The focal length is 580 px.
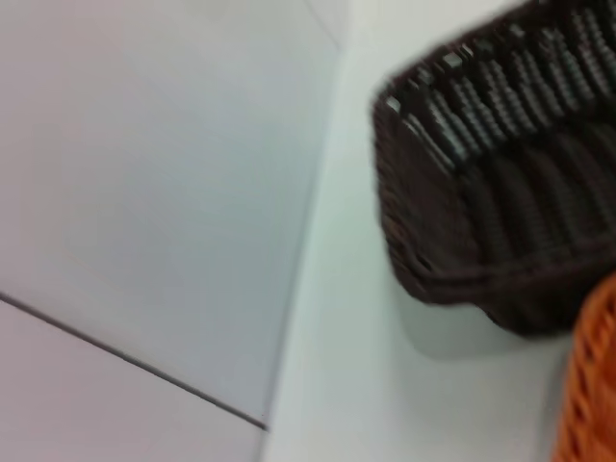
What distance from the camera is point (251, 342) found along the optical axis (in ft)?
1.53

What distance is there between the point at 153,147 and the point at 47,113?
0.08 metres

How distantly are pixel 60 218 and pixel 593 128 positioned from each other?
0.36 m

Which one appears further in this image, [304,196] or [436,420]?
[304,196]

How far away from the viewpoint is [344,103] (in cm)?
62.6

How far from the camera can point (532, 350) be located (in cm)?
37.7

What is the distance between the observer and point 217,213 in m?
0.45

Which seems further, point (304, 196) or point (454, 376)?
point (304, 196)

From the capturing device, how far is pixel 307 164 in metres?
0.58

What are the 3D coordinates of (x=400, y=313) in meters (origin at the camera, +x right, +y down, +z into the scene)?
(0.077, 0.062, 0.452)

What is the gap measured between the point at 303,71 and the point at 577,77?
26.4cm

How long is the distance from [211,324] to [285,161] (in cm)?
18.5

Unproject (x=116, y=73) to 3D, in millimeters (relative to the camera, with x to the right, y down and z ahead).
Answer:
(-124, -108, 397)

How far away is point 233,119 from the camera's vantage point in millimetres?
492

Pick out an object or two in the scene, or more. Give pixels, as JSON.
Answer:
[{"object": "brown basket", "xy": [500, 184]}]

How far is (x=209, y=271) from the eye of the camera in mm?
437

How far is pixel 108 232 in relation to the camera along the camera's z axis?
36.7 centimetres
